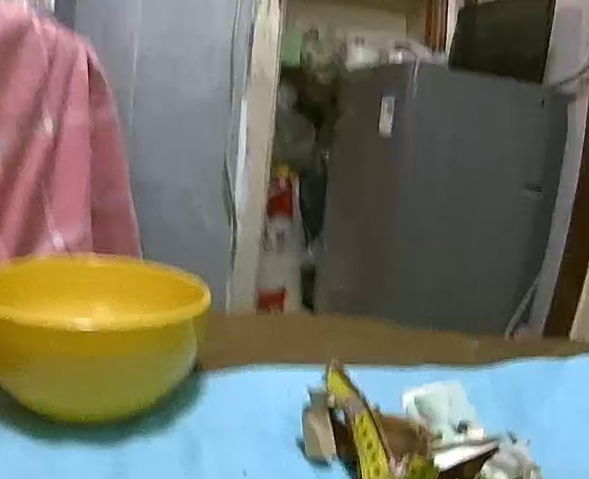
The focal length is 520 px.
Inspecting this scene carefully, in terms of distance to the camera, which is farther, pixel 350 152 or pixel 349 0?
pixel 349 0

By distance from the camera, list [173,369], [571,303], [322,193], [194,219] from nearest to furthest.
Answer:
[173,369]
[194,219]
[571,303]
[322,193]

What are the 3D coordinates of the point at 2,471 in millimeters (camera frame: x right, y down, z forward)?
(-135, 102, 191)

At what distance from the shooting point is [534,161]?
122.5 cm

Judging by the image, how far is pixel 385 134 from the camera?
4.007 ft

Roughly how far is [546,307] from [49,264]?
1.17 metres

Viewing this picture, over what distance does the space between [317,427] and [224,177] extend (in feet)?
1.77

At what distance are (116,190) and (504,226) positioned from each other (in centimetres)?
99.6

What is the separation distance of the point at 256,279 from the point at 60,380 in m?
0.58

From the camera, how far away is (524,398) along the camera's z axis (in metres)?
0.32

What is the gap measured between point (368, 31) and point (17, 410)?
81.34 inches

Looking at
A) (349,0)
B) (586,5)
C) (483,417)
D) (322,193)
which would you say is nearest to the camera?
(483,417)

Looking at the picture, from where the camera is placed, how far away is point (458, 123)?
1.16 m

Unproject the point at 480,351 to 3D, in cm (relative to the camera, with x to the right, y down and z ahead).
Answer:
(14.6, 8.1, 37.6)

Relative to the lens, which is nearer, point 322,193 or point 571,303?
point 571,303

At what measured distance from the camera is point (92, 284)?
0.33 m

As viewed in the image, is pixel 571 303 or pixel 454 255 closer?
pixel 571 303

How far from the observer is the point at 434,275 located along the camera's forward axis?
4.103 ft

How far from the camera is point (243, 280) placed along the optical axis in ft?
2.57

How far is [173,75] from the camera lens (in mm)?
692

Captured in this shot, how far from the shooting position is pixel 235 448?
0.797 ft

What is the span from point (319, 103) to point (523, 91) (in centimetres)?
67.6

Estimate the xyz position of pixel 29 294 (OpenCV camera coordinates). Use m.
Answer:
(-0.169, 0.030, 0.297)
